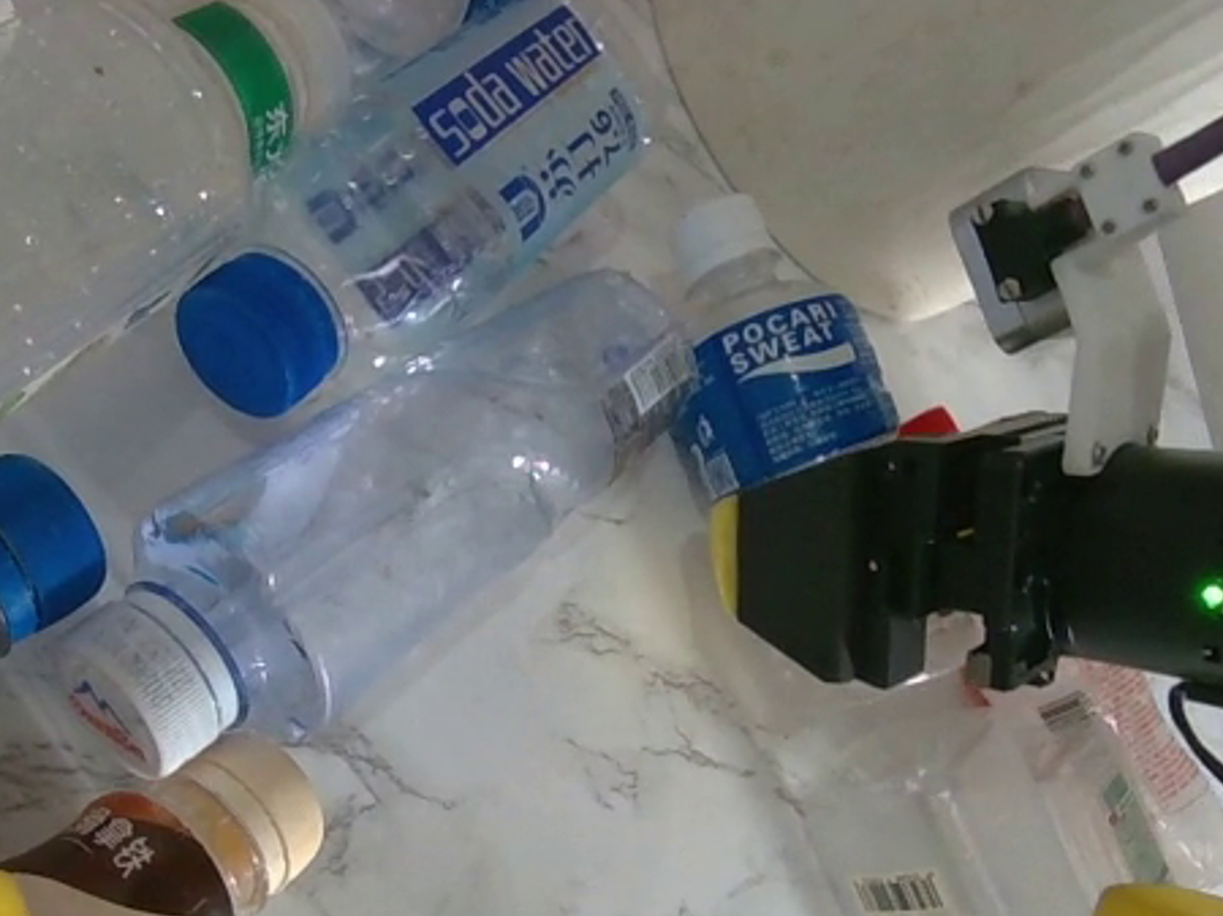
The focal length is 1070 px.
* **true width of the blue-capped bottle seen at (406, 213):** 5.1 cm
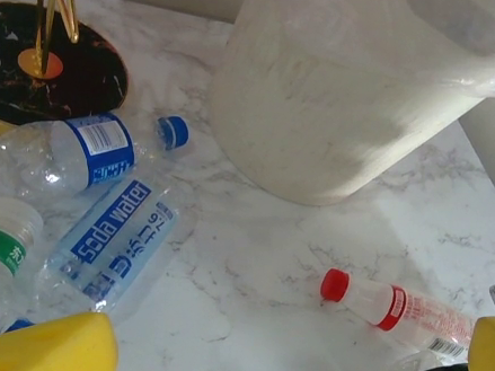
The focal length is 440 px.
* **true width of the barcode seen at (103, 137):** 3.1 cm
